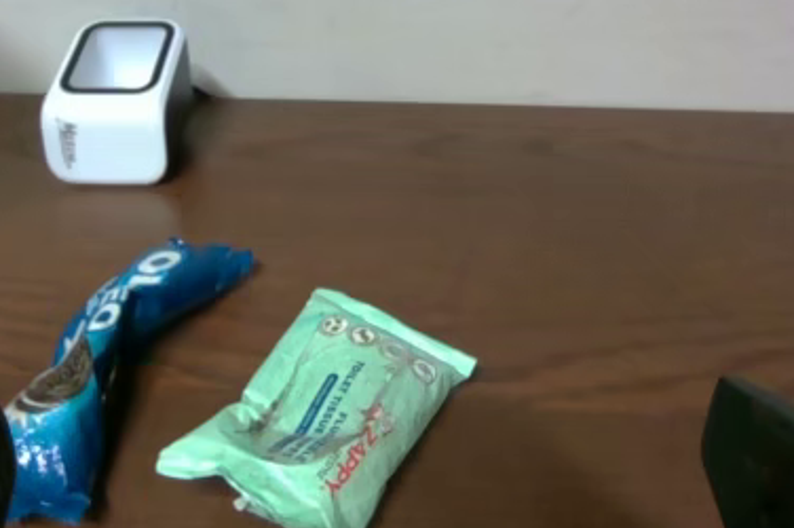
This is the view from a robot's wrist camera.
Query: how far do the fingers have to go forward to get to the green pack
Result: 4.9 inches
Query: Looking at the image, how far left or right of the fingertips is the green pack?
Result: 0.6 inches to the left
